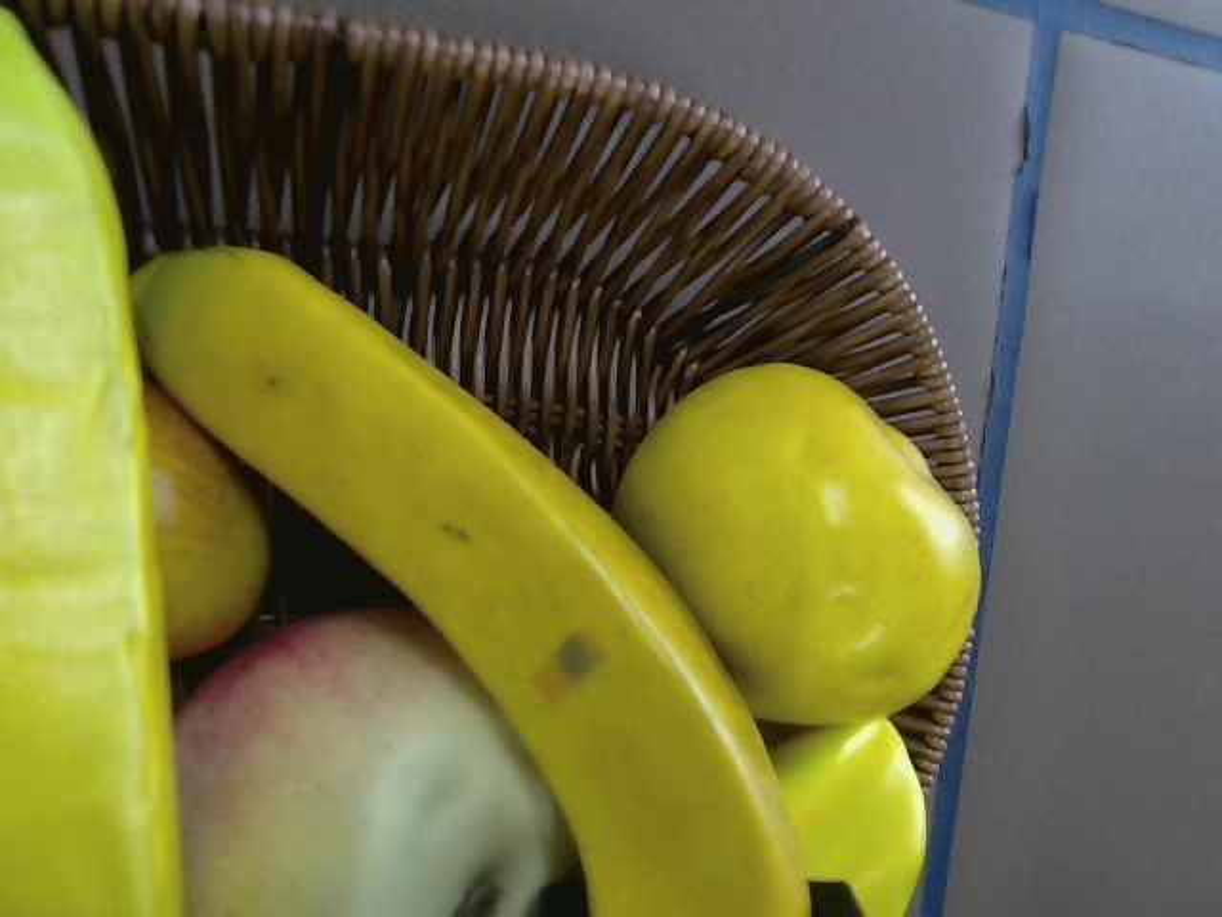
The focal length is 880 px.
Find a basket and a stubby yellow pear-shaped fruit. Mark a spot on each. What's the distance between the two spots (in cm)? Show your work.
Basket: pixel (579, 237), depth ≈ 19.2 cm
Stubby yellow pear-shaped fruit: pixel (804, 530), depth ≈ 16.2 cm
Offset in the image plane ≈ 7.4 cm
Depth offset = 19.2 − 16.2 = 3.0 cm
Total distance = √(offset in the image plane² + depth offset²) = √(7.4² + 3.0²) = 8.0 cm
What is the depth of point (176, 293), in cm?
13.8
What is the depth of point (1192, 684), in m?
0.327
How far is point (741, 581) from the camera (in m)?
0.163
